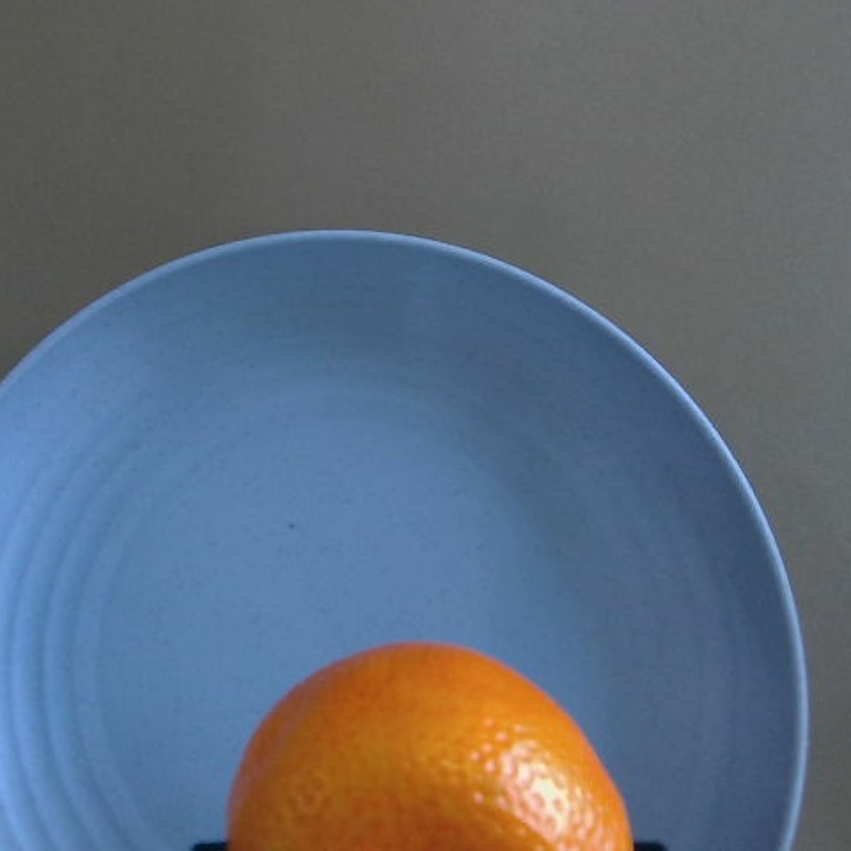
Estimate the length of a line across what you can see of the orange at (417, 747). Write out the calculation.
Actual span: about 5.6 cm
Edge pixels: (247, 747), (591, 747)
Apparent span = 591 - 247 = 344 px
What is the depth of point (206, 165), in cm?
25.3
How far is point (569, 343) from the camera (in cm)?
21.1
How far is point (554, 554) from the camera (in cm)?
22.3
